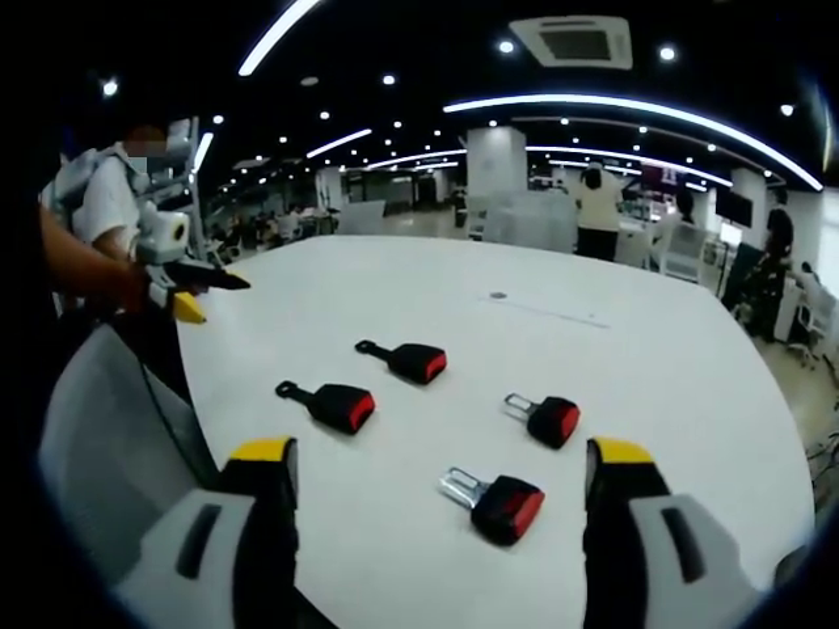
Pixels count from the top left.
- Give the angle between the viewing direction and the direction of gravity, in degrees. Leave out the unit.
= 65
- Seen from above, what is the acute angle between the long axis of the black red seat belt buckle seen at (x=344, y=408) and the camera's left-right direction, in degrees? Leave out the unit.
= 24
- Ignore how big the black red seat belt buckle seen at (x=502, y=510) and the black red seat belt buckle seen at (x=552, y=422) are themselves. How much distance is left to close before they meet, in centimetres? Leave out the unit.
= 7.0
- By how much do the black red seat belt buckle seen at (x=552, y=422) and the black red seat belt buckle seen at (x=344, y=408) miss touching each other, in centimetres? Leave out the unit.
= 14.7
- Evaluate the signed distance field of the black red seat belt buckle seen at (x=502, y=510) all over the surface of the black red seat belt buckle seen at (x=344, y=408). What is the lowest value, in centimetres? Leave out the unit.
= 10.3
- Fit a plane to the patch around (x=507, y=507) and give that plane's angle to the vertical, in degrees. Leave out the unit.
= 83
